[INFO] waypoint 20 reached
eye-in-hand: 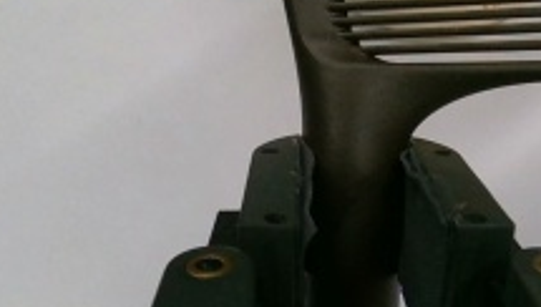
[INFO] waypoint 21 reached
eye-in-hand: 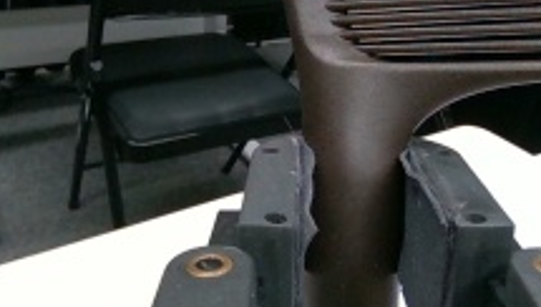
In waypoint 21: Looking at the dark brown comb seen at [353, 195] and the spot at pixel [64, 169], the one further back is the spot at pixel [64, 169].
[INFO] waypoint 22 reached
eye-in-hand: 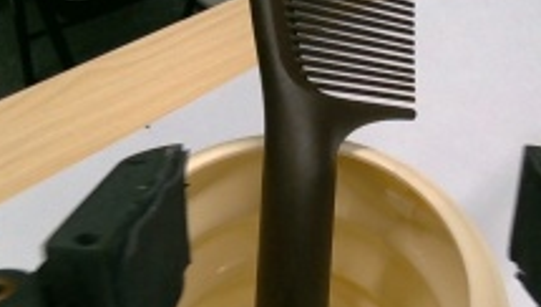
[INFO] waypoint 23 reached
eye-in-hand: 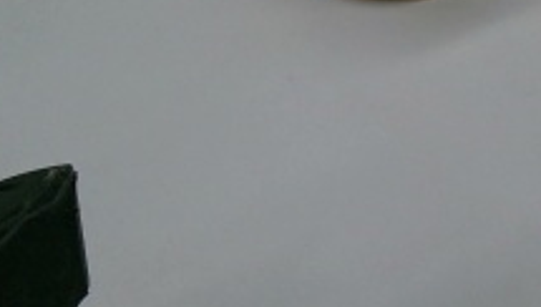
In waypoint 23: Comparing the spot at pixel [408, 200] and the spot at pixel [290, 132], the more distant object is the spot at pixel [290, 132].
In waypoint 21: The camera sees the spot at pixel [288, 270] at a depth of 8 cm.
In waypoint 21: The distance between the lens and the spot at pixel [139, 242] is 39 cm.
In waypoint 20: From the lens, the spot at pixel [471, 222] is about 7 cm away.
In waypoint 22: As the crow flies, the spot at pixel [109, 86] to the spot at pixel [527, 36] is 27 cm.
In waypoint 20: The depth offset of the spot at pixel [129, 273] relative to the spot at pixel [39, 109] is -6 cm.
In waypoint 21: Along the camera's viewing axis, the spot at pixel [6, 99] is 187 cm out.
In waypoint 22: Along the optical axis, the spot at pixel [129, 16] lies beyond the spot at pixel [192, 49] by 114 cm.
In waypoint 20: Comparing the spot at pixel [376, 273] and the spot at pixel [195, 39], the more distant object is the spot at pixel [195, 39].
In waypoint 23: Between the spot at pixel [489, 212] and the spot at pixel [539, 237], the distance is 2 cm.
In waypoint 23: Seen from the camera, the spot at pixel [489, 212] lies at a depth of 19 cm.
